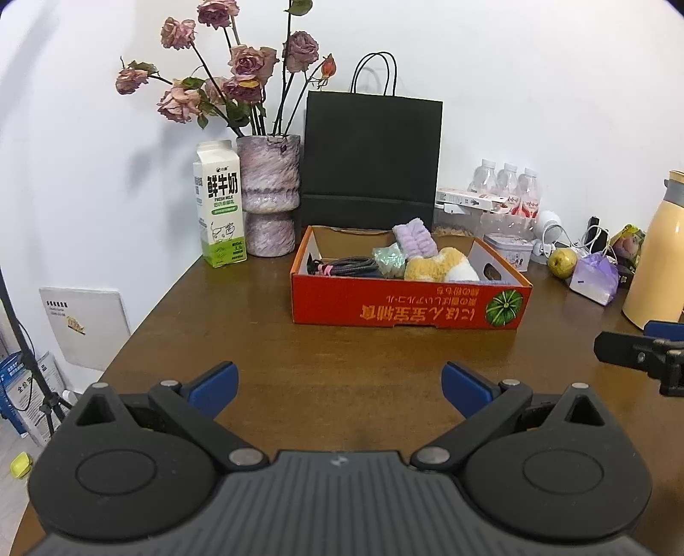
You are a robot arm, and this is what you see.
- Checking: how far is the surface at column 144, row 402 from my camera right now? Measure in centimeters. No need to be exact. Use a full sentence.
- The depth of the surface at column 144, row 402 is 8 centimeters.
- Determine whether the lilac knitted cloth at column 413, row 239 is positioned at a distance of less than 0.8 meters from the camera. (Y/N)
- Y.
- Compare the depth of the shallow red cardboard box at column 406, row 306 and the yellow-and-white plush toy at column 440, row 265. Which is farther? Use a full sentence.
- Between the shallow red cardboard box at column 406, row 306 and the yellow-and-white plush toy at column 440, row 265, the object deeper in the scene is the yellow-and-white plush toy.
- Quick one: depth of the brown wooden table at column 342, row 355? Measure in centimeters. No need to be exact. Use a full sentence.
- Seen from the camera, the brown wooden table at column 342, row 355 lies at a depth of 36 centimeters.
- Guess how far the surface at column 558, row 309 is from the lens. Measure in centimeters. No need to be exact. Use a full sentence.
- The surface at column 558, row 309 appears at a camera distance of 47 centimeters.
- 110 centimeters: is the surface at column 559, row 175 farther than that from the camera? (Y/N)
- N.
